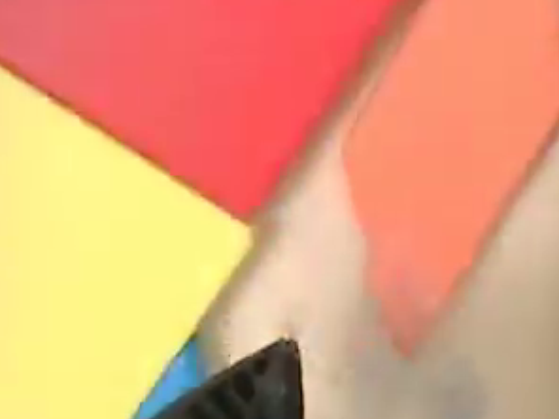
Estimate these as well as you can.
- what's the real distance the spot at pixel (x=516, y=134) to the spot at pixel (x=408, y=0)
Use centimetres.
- 2.7cm
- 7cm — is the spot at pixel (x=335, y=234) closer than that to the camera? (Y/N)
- N
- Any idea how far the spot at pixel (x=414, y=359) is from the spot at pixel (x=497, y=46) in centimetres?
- 5.6cm
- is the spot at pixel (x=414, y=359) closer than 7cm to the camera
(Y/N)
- N
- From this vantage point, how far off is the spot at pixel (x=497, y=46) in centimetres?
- 13.1cm
